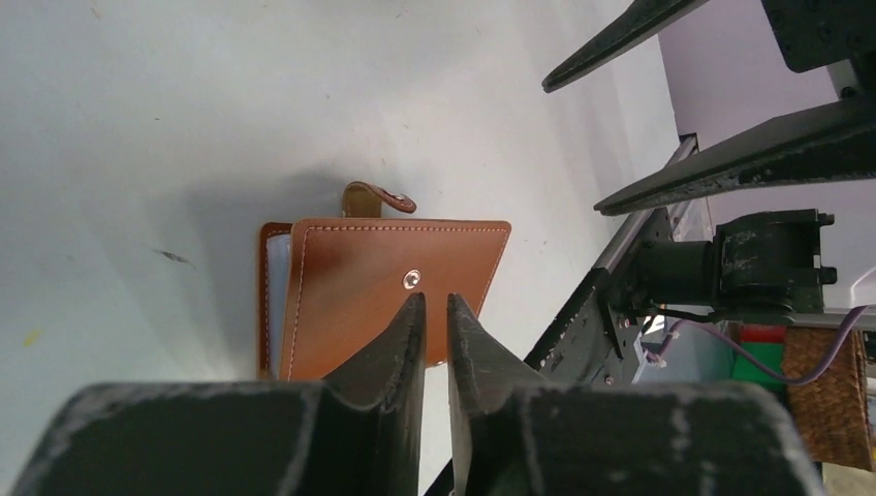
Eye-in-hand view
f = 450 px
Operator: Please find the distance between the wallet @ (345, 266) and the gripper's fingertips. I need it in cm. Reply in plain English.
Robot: The wallet @ (345, 266) is 3.5 cm away.
